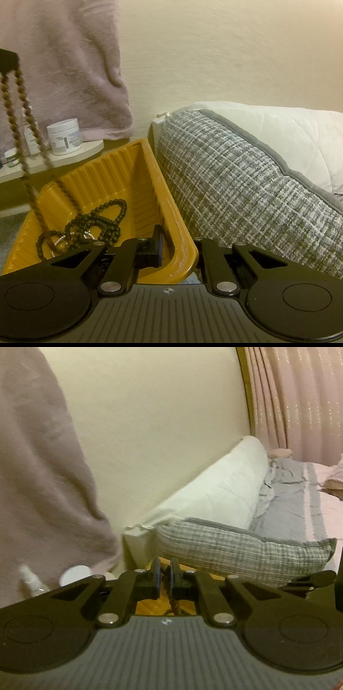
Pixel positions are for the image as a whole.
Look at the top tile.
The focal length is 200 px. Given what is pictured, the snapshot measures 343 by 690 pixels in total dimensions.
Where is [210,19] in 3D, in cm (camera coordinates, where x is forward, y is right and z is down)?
(38.1, 9.8, -38.4)

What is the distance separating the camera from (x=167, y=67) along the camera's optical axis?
40.9 centimetres

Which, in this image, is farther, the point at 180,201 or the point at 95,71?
the point at 95,71

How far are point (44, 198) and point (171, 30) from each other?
1.421 feet

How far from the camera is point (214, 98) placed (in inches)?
18.67

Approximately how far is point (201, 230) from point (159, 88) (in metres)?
0.343

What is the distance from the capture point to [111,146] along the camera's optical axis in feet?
1.333

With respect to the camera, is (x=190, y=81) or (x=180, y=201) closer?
(x=180, y=201)

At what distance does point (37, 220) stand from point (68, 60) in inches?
11.34

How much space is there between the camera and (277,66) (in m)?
0.487

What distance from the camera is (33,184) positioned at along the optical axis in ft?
1.030

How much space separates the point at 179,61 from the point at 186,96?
3.54 inches

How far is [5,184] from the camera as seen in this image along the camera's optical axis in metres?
0.350

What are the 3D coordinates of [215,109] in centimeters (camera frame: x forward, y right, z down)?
(34.7, 8.2, -11.5)

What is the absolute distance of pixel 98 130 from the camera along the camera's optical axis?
1.222ft

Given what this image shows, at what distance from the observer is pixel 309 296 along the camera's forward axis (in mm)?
41

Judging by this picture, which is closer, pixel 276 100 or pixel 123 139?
pixel 123 139
